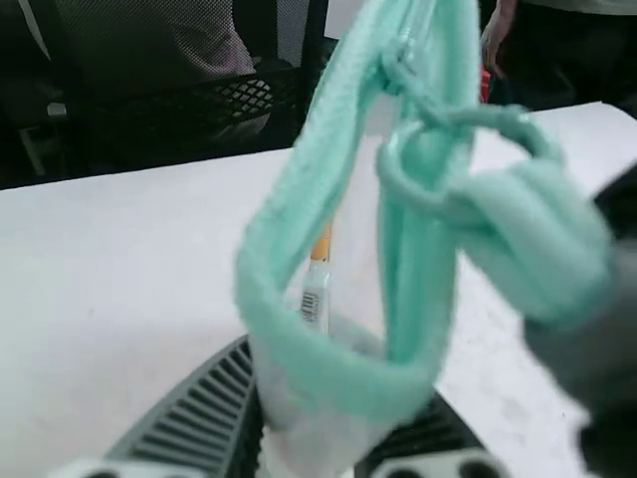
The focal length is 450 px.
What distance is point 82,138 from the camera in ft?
2.125

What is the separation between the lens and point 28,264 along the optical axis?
0.369 metres

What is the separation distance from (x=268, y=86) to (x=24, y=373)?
23.08 inches

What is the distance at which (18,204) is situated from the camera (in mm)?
423

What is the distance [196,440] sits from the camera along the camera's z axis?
82 mm

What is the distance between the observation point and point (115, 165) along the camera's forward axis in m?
0.695

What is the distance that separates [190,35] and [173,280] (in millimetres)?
448

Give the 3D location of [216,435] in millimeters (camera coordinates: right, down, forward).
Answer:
(-19, 36, 83)

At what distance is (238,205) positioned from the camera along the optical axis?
436 millimetres

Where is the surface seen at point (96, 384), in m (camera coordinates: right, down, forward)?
(-0.143, 0.093, 0.288)

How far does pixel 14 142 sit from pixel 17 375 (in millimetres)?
934

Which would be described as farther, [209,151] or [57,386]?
[209,151]

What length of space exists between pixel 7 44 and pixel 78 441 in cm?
92.6

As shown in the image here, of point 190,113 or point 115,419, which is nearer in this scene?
point 115,419

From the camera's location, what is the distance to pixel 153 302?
343 millimetres

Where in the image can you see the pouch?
[300,289]

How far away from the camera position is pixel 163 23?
628 millimetres

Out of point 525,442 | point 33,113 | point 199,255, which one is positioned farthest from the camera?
point 33,113

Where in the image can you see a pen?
(318, 261)
